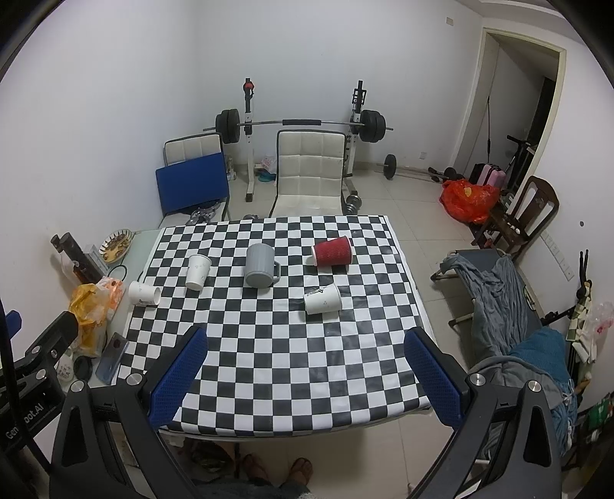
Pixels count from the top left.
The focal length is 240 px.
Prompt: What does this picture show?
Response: A robot's two dark arms reach toward a table with a black and white checkered cover and several cups on it, in a room with a barbell rack and chairs behind.

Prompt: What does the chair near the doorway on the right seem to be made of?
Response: Dark brown wood

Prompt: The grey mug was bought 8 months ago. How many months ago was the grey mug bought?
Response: The grey mug was bought 8 months ago.

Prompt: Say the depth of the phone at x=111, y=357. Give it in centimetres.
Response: 46.8 cm

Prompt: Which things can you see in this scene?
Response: There are white cups, a red cup, a grey mug, a checkered table, chairs, a barbell on a rack, a red plastic bag, a folding bed and two robot arms.

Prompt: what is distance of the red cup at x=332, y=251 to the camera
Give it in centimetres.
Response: 67.9 cm

